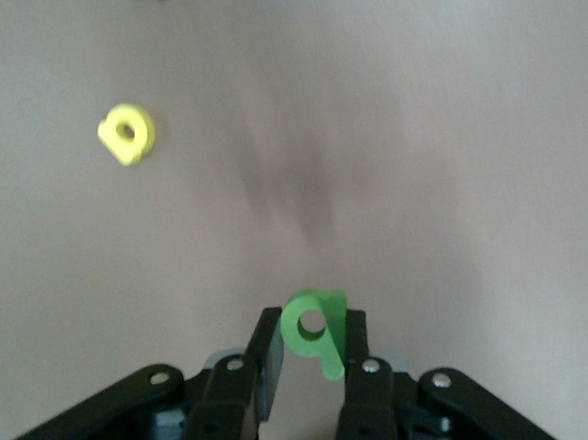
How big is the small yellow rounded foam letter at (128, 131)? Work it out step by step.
True span ≈ 2.8 cm
Endpoints: (109, 111), (147, 152)
Apparent span = √((147 − 109)² + (152 − 111)²) = 56 px
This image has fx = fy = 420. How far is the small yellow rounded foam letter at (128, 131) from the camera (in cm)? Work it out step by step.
Distance from the camera = focal length × true span ÷ apparent span = 420 × 2.8 ÷ 56 = 21.0 cm
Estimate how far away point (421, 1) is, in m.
0.19
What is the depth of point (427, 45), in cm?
19.0
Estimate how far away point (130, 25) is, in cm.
20.8
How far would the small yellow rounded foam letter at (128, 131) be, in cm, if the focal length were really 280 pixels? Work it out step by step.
Distance from the camera = focal length × true span ÷ apparent span = 280 × 2.8 ÷ 56 = 14.0 cm
